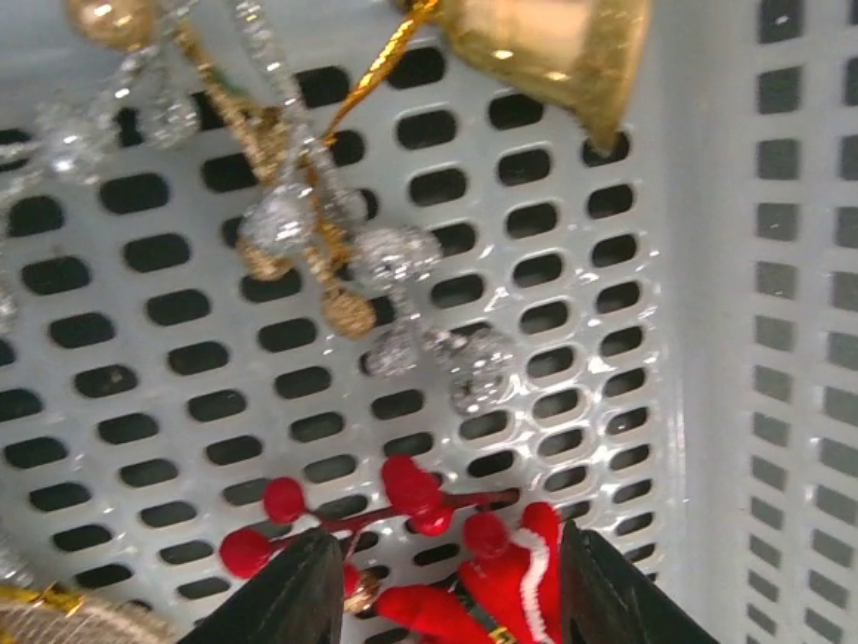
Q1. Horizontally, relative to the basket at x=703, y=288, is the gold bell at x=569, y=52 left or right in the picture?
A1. Left

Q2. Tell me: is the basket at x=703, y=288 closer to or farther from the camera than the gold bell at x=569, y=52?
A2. Farther

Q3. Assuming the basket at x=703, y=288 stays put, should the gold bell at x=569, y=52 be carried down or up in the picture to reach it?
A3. Down

